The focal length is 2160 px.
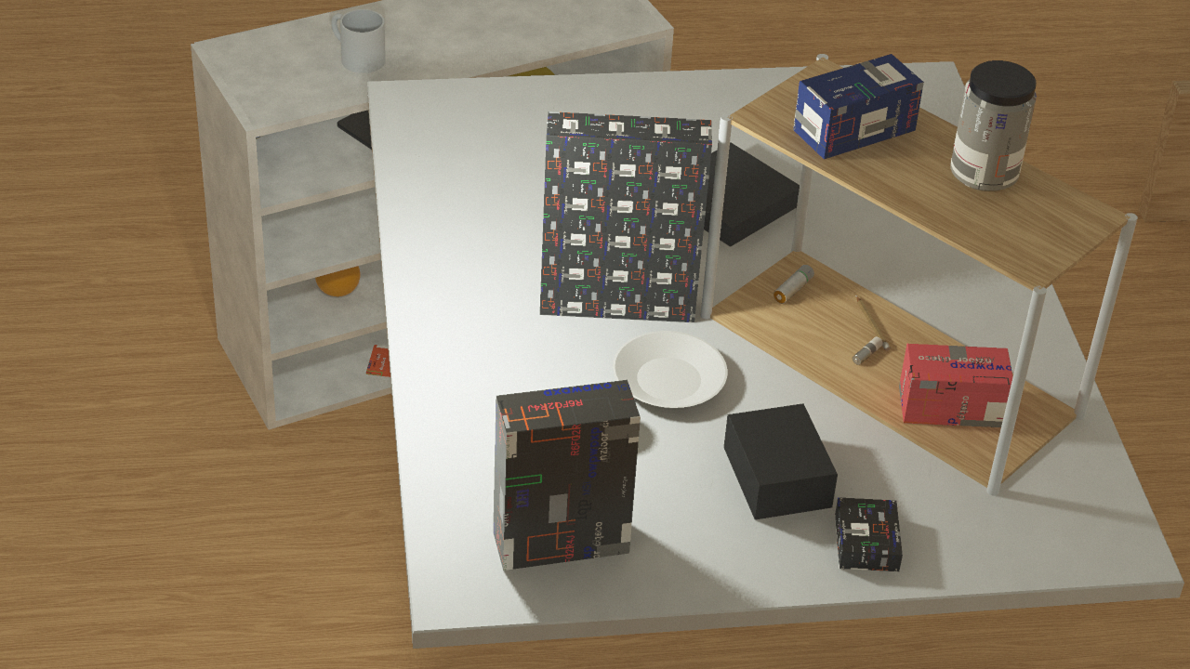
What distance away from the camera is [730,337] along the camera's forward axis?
9.283 ft

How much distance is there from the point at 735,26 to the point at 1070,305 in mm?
1171

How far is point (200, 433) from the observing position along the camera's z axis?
3999mm

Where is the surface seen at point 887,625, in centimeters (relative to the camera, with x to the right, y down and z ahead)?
(50.2, 50.1, 371.8)

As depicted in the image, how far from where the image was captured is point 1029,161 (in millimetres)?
4762

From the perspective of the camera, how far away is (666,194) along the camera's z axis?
2.710m

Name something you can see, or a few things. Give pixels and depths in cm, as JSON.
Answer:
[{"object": "box", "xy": [624, 216], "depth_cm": 273.4}, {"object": "pencil", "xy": [873, 323], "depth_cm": 284.2}]

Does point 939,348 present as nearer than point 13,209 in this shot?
Yes

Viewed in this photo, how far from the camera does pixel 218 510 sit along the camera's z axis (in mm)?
3853

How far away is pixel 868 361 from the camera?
2796mm

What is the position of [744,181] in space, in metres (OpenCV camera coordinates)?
(0.209, -0.214, 3.031)

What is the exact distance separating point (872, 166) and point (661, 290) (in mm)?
363

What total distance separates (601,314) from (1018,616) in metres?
1.269

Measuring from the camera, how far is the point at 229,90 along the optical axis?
365.3 centimetres

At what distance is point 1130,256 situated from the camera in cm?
452.1

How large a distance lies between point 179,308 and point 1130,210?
79.27 inches

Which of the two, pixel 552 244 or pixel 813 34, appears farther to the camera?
pixel 813 34

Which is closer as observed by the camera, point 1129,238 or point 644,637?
point 1129,238
